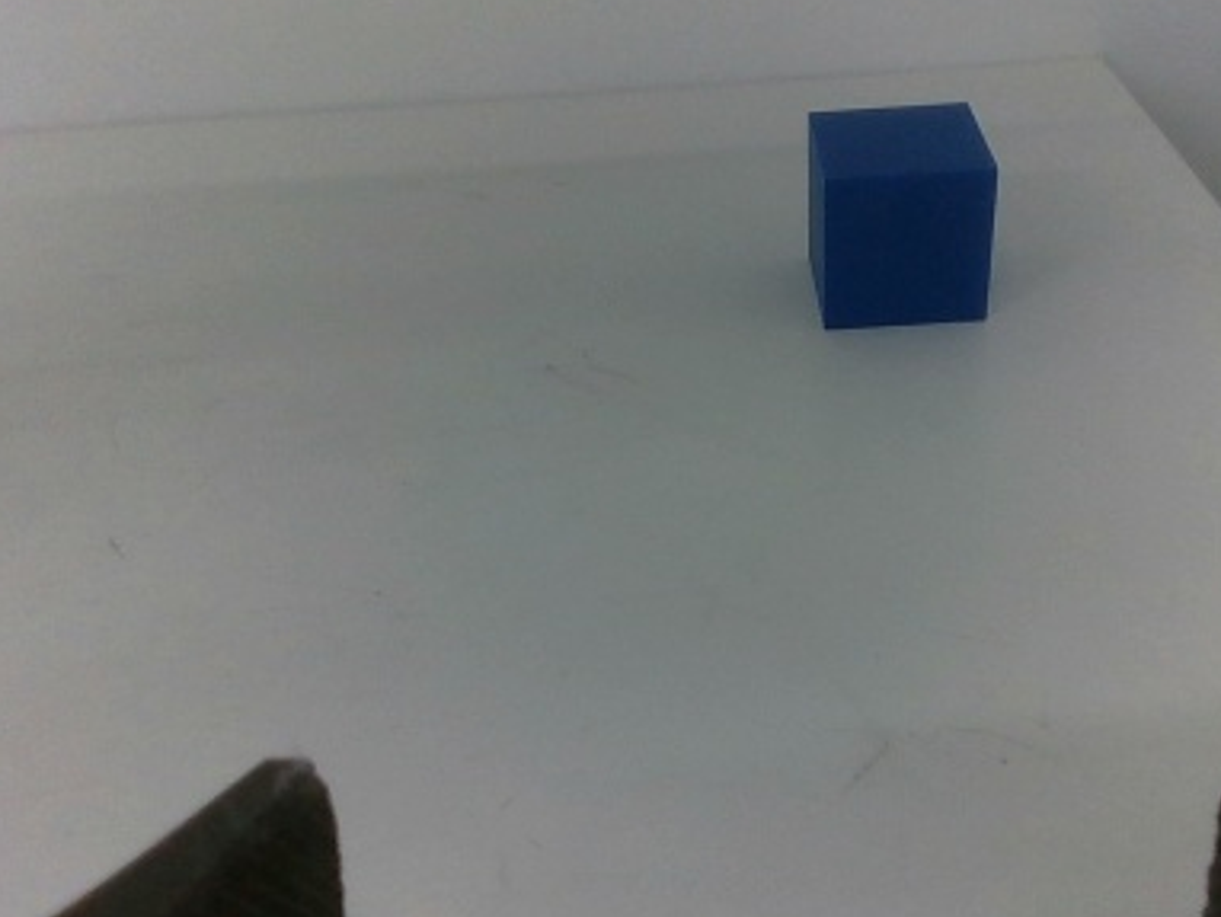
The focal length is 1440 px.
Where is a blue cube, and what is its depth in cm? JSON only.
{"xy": [902, 170], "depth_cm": 42.2}
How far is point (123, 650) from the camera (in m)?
0.35
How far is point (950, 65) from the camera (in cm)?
62.8
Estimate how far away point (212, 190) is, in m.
0.56
